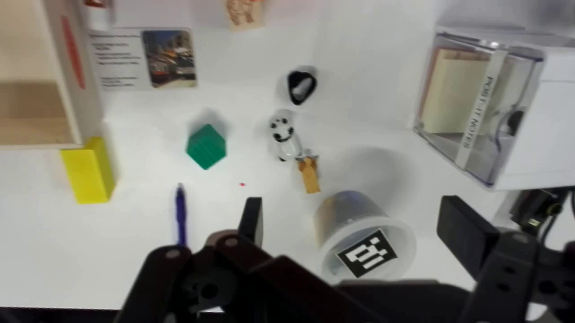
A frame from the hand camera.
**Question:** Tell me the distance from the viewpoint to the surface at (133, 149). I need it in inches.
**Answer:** About 13.8 inches from the camera.

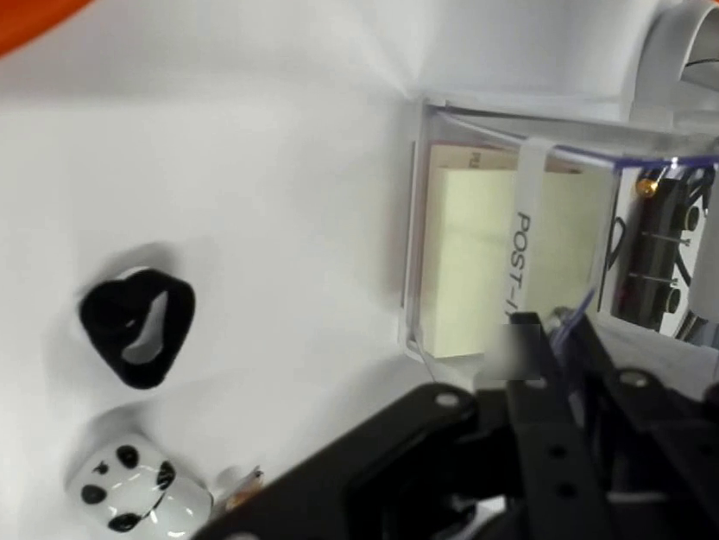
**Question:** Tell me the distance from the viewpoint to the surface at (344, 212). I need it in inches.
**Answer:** About 9.7 inches from the camera.

